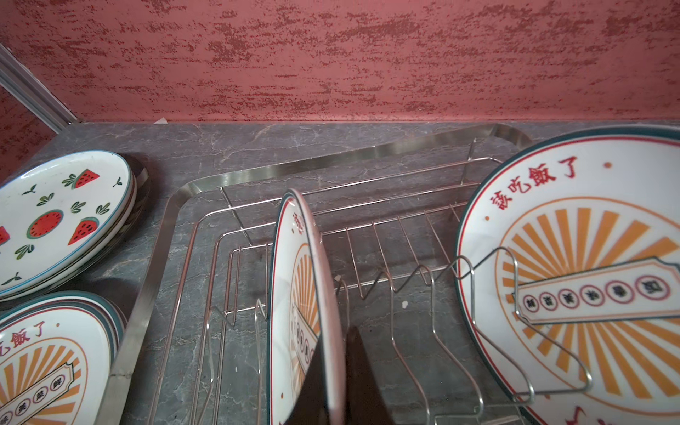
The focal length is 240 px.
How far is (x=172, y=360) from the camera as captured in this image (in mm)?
231

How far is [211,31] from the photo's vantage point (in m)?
0.355

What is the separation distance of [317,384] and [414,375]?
183mm

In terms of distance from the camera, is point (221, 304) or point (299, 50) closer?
point (221, 304)

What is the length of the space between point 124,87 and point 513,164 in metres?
0.626

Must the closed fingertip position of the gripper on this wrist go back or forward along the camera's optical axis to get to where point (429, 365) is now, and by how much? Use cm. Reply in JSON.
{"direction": "forward", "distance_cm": 11.6}

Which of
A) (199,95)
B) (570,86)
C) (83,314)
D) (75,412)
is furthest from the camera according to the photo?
(199,95)

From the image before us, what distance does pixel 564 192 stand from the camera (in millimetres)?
166

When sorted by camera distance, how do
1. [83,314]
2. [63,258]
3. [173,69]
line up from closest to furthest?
[83,314], [63,258], [173,69]

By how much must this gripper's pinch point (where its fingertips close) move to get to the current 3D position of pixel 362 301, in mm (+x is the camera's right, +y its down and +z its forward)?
(29, 41, 152)

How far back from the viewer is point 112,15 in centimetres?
35.5

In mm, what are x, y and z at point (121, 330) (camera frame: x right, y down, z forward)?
(-200, 109, 223)

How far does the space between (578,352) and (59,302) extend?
1.453 ft

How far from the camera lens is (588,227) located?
155 mm

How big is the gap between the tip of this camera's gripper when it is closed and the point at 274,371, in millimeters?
115

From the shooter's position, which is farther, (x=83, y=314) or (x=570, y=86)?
(x=570, y=86)

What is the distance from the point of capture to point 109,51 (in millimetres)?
398

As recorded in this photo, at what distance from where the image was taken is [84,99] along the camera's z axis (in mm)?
484

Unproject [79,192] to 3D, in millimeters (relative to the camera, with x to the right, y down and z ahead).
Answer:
(-354, -18, 329)

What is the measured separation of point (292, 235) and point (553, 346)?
0.190 metres

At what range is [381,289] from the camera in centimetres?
25.1

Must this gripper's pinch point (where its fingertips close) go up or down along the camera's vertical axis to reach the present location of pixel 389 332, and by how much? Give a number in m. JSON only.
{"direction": "down", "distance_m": 0.062}

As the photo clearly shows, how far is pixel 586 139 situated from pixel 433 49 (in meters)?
0.246

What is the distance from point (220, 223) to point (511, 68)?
0.461 metres

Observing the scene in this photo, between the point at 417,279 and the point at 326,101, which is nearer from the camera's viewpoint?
the point at 417,279

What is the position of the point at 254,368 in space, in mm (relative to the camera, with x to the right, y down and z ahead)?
(-75, 141, 221)

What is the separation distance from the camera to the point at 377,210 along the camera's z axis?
1.009 feet
